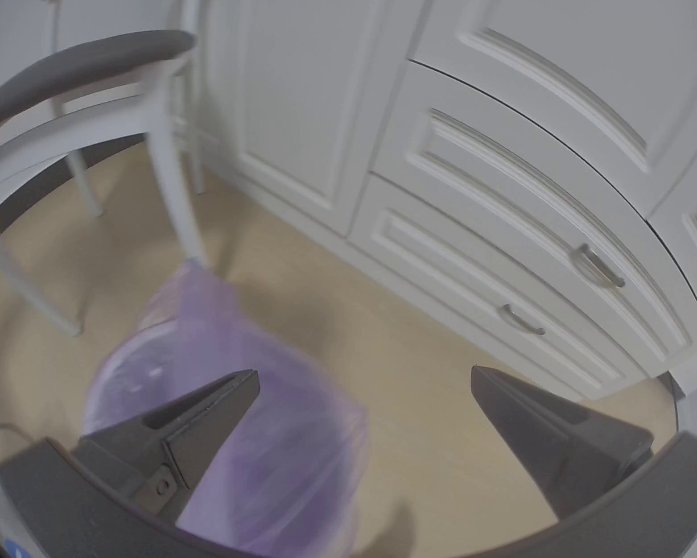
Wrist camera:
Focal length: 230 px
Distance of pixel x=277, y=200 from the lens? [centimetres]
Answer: Roughly 56.8 centimetres.
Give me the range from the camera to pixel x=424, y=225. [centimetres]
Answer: Roughly 38.4 centimetres.
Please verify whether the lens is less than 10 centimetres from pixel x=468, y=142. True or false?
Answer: False.
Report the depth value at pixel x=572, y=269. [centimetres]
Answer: Roughly 26.7 centimetres.
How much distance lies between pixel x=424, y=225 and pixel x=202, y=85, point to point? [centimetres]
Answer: Roughly 65.7 centimetres.
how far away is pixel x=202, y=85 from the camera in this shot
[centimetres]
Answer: Roughly 42.0 centimetres.
